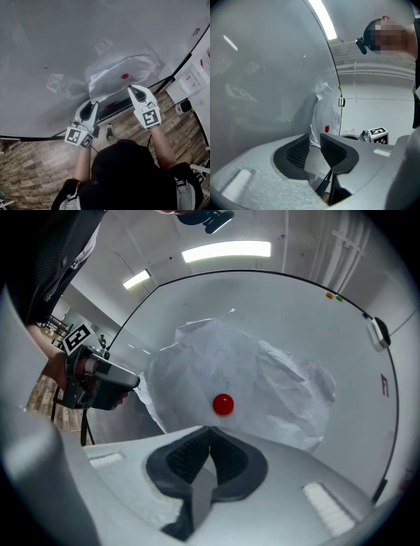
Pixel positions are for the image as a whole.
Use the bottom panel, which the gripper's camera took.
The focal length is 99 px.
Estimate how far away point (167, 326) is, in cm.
25.0
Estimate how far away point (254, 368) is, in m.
0.142
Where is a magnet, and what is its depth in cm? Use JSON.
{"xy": [223, 405], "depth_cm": 13.8}
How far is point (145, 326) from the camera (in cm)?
29.6
